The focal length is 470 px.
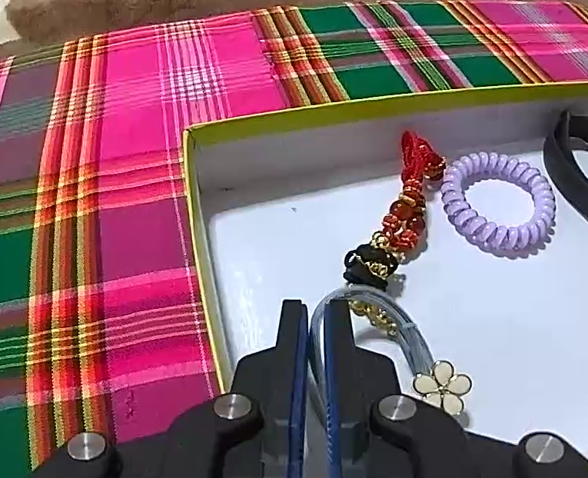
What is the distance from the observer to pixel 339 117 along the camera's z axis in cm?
18.3

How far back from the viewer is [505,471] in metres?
0.067

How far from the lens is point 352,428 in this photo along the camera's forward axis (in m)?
0.079

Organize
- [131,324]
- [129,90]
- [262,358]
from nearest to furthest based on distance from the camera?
[262,358] → [131,324] → [129,90]

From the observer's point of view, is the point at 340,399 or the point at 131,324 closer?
the point at 340,399

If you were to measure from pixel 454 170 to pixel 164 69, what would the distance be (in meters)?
0.166

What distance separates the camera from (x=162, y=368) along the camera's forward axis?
14.6 cm

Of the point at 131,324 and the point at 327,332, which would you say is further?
the point at 131,324

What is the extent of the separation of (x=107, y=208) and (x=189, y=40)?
13.5 cm

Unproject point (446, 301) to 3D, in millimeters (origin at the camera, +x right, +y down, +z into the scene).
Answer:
(54, 23, 163)

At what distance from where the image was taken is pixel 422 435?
0.073 m

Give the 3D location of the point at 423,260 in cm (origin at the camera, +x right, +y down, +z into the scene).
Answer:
(4.9, 0.8, 17.3)

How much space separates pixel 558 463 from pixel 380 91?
213 millimetres

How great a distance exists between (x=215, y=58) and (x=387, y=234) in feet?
0.508

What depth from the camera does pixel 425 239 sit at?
17.8 cm

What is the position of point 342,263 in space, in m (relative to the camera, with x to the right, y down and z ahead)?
(0.018, 0.009, 0.173)

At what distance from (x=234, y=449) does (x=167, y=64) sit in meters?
0.230

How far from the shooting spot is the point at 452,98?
0.190 meters

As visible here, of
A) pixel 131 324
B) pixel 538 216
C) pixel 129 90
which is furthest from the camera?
pixel 129 90

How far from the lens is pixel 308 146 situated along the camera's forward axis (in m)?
0.186

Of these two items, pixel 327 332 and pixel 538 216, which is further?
pixel 538 216

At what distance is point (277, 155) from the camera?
0.606 feet

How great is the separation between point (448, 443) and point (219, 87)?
0.212 metres
